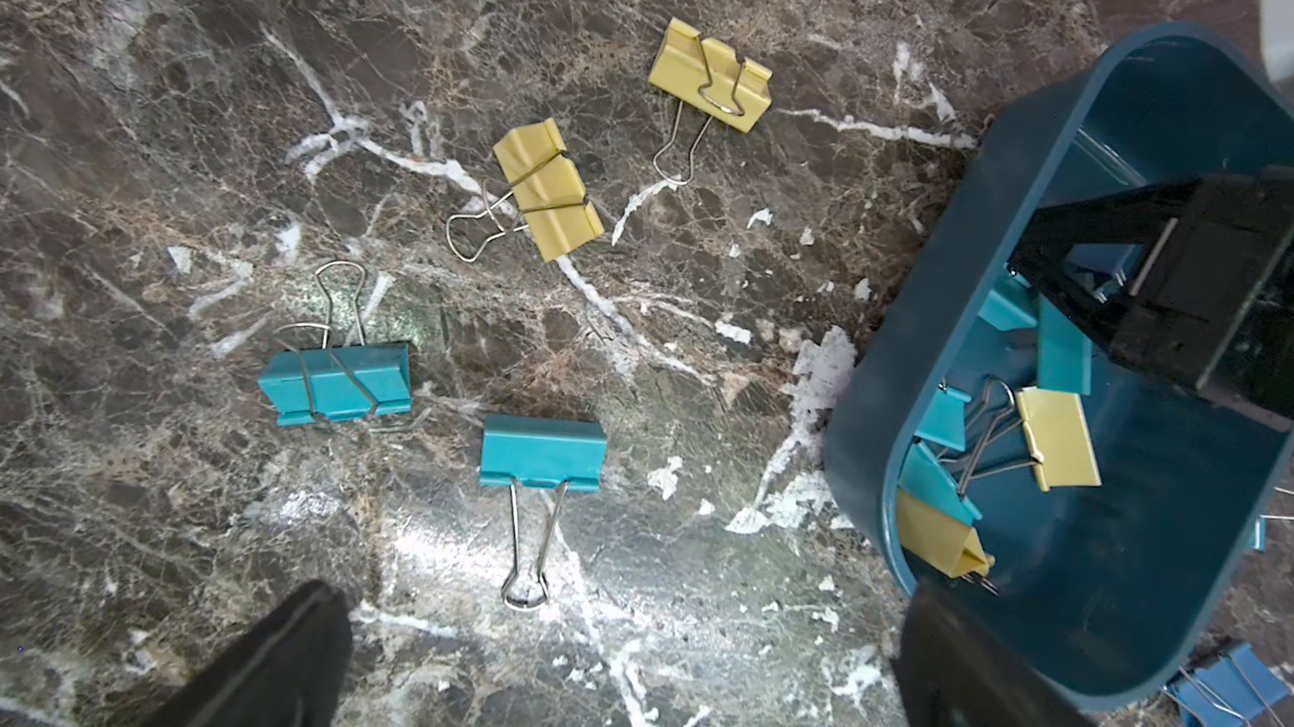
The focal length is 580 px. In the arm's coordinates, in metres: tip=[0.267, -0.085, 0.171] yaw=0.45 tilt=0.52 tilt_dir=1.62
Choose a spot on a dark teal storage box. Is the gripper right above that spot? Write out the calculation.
Dark teal storage box: pixel (928, 310)
Spot straight below the gripper: (541, 417)
Error right in the picture ≈ 0.153 m
Error up in the picture ≈ 0.041 m
Picture right, in the arm's axes = (cos(yaw), sin(yaw)) = (cos(0.45), sin(0.45)) = (0.900, 0.435)
Picture up, in the arm's axes = (-sin(yaw), cos(yaw)) = (-0.435, 0.900)
Move = error right * picture right + error up * picture up = 0.153 * (0.900, 0.435) + 0.041 * (-0.435, 0.900) = (0.120, 0.103) m
Goal = tip + move = (0.267, -0.085) + (0.120, 0.103) = (0.387, 0.018) m
Distance to move = sqrt(0.120^2 + 0.103^2) = 0.158 m
Lined up (within 0.02 m)? 0.158 >= 0.02, so no
